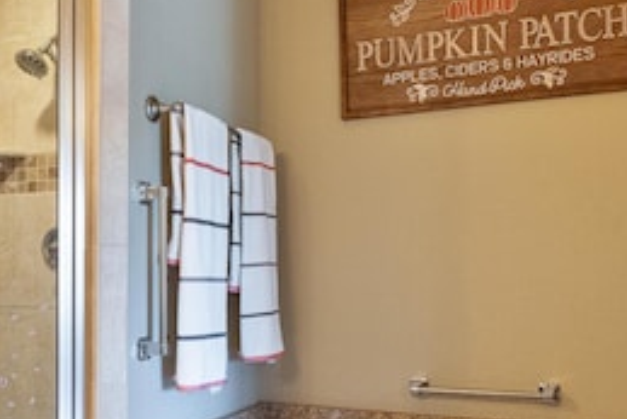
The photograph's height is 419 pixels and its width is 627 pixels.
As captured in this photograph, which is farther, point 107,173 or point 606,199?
point 606,199

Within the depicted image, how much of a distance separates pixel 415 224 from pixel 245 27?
915mm

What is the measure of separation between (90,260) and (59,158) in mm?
281

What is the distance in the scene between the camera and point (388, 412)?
247 cm

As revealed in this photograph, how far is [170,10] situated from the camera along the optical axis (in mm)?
2159

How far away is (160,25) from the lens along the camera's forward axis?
210 cm

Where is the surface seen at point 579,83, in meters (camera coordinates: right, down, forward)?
(0.81, -0.38, 2.35)

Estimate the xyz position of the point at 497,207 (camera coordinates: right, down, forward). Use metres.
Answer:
(0.59, 0.00, 2.42)

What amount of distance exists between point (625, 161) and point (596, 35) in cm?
40

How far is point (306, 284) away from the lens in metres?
2.62

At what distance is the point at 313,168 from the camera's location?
8.69 feet

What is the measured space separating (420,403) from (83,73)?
4.92ft

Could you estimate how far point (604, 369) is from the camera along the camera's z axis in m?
2.28

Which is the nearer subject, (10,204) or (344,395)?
(10,204)

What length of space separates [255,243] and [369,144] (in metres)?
0.57

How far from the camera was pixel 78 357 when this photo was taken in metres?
1.82

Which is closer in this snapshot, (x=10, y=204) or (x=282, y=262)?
(x=10, y=204)

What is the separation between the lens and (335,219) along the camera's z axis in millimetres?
2607

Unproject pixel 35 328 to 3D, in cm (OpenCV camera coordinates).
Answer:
(-74, 32, 186)

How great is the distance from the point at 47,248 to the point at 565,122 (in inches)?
63.4

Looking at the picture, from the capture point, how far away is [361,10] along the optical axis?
262cm
